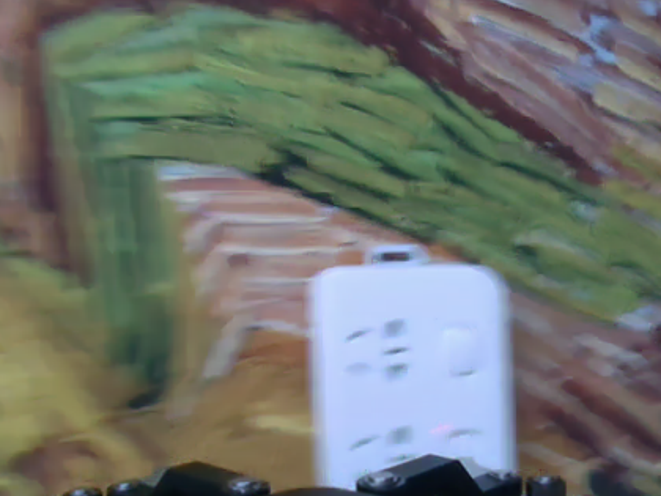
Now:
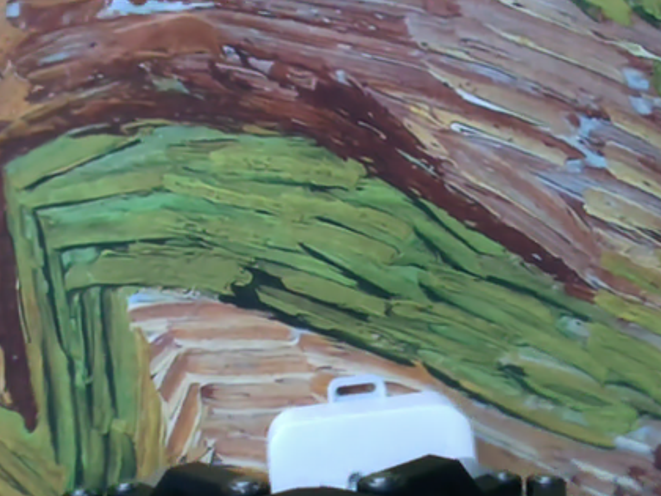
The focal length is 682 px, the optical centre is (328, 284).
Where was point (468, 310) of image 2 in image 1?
[483, 194]
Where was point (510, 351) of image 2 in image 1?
[523, 233]
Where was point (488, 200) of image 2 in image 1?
[505, 91]
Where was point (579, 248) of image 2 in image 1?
[590, 137]
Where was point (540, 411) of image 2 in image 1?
[551, 289]
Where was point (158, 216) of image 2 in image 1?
[189, 94]
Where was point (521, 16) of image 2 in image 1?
out of view
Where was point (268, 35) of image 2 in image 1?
out of view
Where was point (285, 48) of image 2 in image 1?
out of view
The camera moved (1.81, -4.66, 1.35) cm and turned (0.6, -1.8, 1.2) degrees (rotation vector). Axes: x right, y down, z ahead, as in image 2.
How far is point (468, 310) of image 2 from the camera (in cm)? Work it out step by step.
Match in image 1: (483, 194)
Lens distortion: small
Corrected for the turn = (483, 194) rotated by (-0.6, 1.8, -1.2) degrees = (504, 197)
Parallax in y = 197 - 310 = -113 px
Pixels from centre = 197 - 284 = -87 px
Depth = (focal length * move down - pixels from centre * move ahead) / parallax = (682 * (-4.66) - (-87) * 1.35) / (-113) = (-3178.12 - (-117.45)) / (-113) = -3060.67 / (-113) = 27.1 cm
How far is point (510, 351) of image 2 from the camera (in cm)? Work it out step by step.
Match in image 1: (523, 233)
Lens distortion: small
Corrected for the turn = (523, 233) rotated by (-0.6, 1.8, -1.2) degrees = (545, 235)
Parallax in y = 235 - 351 = -116 px
Pixels from centre = 235 - 284 = -49 px
Depth = (focal length * move down - pixels from centre * move ahead) / parallax = (682 * (-4.66) - (-49) * 1.35) / (-116) = (-3178.12 - (-66.15)) / (-116) = -3111.97 / (-116) = 26.8 cm
